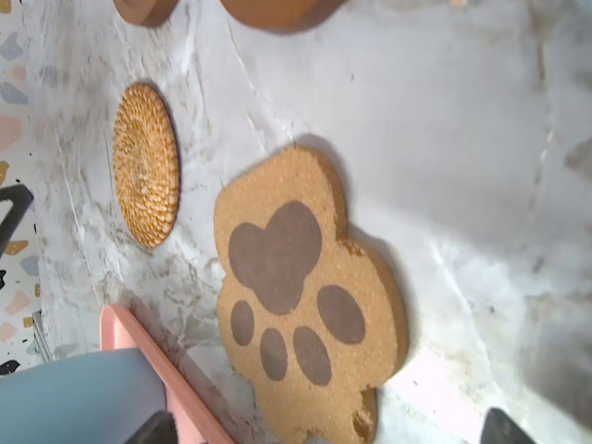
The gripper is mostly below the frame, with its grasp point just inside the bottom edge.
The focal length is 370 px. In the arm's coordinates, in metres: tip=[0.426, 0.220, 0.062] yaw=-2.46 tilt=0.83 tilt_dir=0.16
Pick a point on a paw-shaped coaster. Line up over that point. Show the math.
Paw-shaped coaster: at (312, 313)
Going straight down, the gripper lands at: (418, 370)
Gap right in the picture: about -0.045 m
Gap up in the picture: about 0.010 m
Picture right, in the arm's axes = (cos(yaw), sin(yaw)) = (cos(-2.46), sin(-2.46)) = (-0.777, -0.630)
Picture up, in the arm's axes = (-sin(yaw), cos(yaw)) = (0.630, -0.777)
Move = gap right * picture right + gap up * picture up = -0.045 * (-0.777, -0.630) + 0.010 * (0.630, -0.777) = (0.041, 0.021) m
New position = tip + move = (0.426, 0.220) + (0.041, 0.021) = (0.467, 0.241) m
Length of the move = sqrt(0.041^2 + 0.021^2) = 0.046 m
Already lined up (within 0.02 m)? 0.046 >= 0.02, so no
